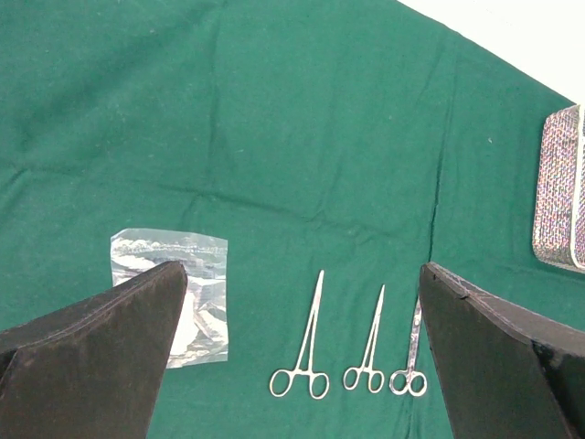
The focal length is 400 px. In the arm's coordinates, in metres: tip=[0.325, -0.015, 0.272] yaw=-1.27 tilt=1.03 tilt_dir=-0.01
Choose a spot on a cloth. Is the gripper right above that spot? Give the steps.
Cloth: pixel (303, 128)
Where the gripper would land: (187, 257)
Error right in the image ≈ 0.120 m
Error up in the image ≈ 0.142 m
Image right, in the arm's axes = (cos(yaw), sin(yaw)) = (cos(-1.27), sin(-1.27)) = (0.296, -0.955)
Image up, in the arm's axes = (-sin(yaw), cos(yaw)) = (0.955, 0.296)
Move = error right · image right + error up · image up = 0.120 · (0.296, -0.955) + 0.142 · (0.955, 0.296) = (0.171, -0.073) m
New position = tip + move = (0.325, -0.015) + (0.171, -0.073) = (0.496, -0.088) m
Distance to move = √(0.171² + (-0.073)²) = 0.186 m
Lined up (within 0.02 m)? 0.186 ≥ 0.02, so no
